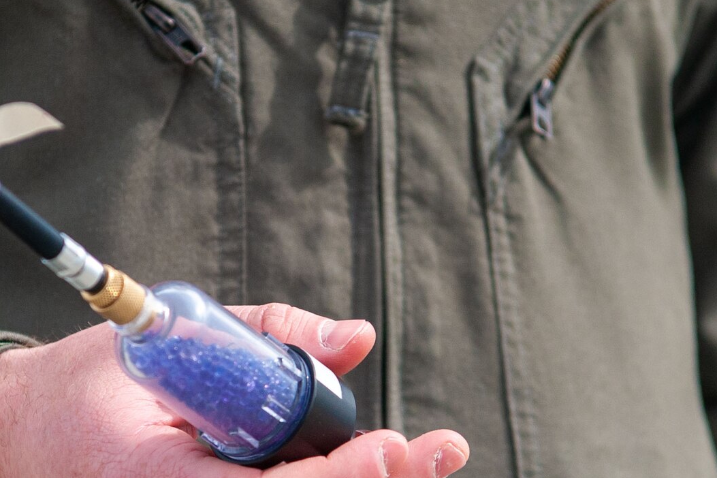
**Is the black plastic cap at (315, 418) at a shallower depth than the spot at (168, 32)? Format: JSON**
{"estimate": true}

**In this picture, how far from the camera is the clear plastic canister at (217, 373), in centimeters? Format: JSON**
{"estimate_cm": 57.5}

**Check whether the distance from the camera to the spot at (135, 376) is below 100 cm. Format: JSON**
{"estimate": true}

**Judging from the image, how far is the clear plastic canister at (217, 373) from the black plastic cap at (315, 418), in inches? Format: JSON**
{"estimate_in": 1.4}

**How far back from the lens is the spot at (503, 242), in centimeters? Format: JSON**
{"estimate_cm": 74.9}

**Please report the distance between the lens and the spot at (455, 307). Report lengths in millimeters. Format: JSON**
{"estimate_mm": 738}

